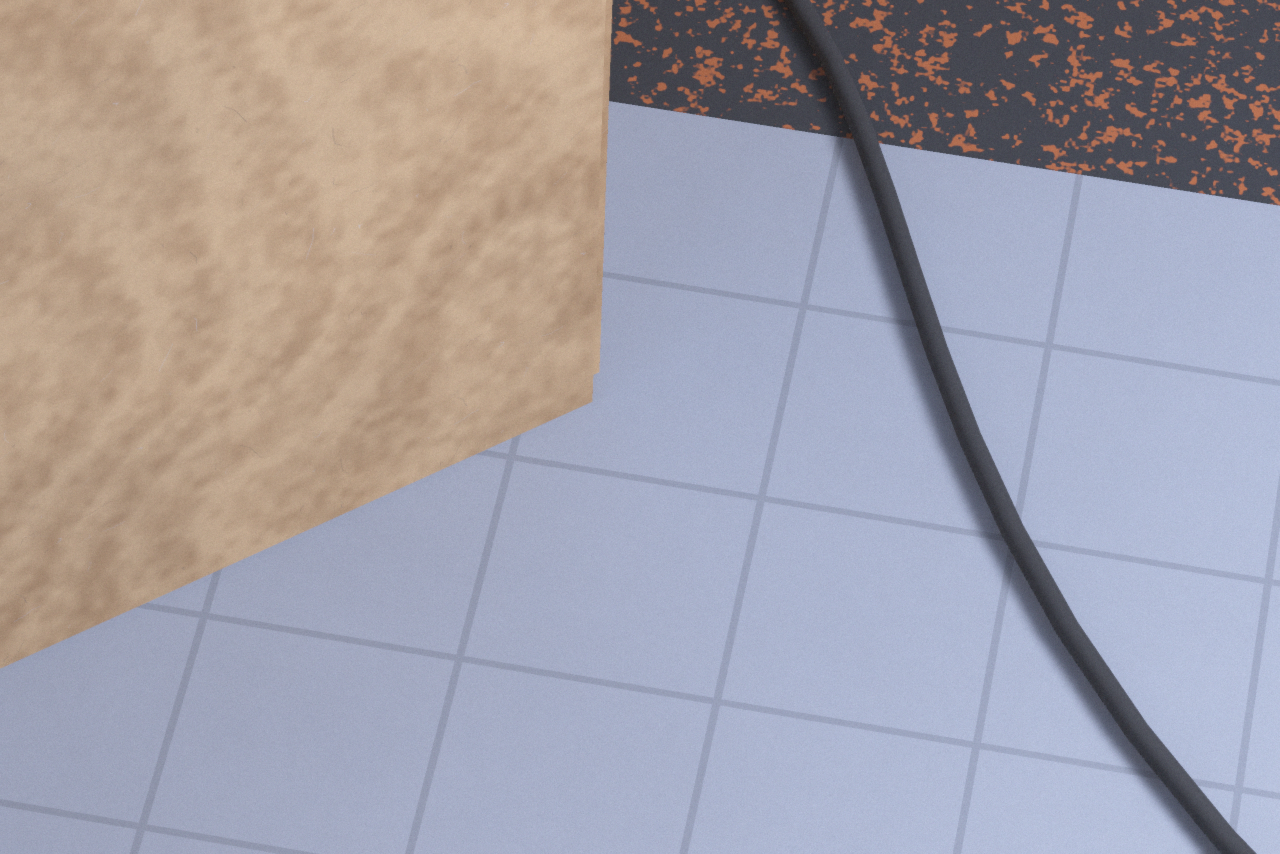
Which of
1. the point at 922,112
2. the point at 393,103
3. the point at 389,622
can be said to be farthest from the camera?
the point at 922,112

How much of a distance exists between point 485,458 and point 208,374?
0.190ft

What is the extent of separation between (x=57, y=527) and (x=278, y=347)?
1.44 inches

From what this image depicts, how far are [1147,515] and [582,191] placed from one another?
91 millimetres

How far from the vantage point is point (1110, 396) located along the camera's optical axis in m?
0.743

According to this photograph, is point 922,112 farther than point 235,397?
Yes

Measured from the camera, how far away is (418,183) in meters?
0.683

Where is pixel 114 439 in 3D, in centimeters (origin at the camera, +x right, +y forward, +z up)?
(-6.7, 68.7, -0.2)

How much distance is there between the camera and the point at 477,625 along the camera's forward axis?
71.6 cm

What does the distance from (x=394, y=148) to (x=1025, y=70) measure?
0.137 m

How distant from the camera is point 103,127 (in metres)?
0.642

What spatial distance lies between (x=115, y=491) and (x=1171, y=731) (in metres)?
0.141

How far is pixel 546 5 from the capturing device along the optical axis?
2.202ft

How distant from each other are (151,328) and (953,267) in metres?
0.134

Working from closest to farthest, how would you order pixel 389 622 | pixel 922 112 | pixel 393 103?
pixel 393 103 < pixel 389 622 < pixel 922 112

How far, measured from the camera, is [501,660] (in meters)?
0.713

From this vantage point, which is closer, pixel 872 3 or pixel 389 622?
pixel 389 622

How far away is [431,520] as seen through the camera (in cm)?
72.7

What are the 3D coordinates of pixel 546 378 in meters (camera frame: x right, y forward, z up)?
(-0.013, 0.730, 0.007)

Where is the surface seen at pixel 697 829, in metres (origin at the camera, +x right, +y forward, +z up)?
(0.007, 0.697, -0.052)

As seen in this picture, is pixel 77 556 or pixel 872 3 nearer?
pixel 77 556

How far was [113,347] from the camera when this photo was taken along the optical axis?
0.673 meters

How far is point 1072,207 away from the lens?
30.10 inches
